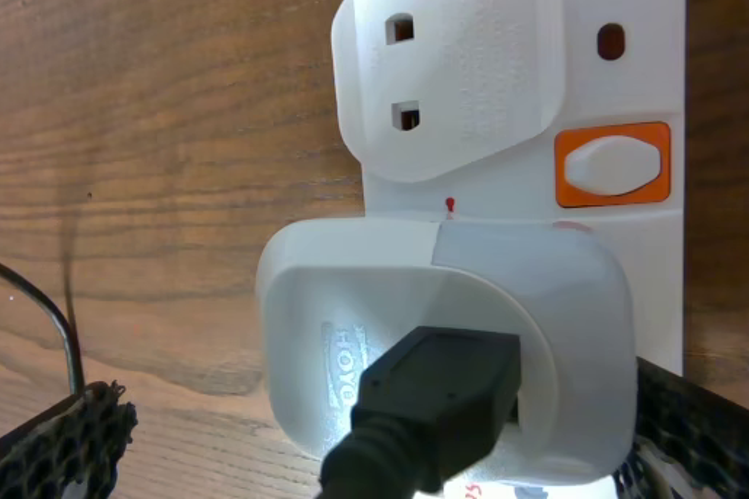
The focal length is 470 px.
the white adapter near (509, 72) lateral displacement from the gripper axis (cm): 3 right
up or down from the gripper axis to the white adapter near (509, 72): up
